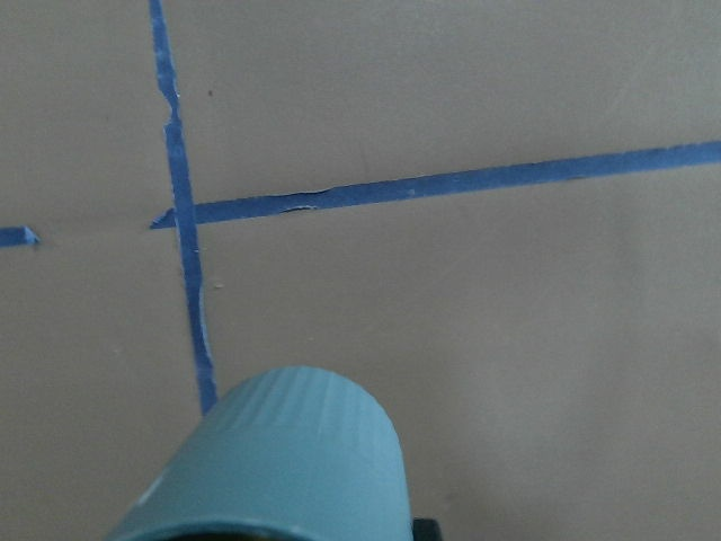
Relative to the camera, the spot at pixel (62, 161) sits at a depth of 264 mm.
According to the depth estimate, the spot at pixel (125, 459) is 272 mm from the camera.
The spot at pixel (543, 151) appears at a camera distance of 245 mm.
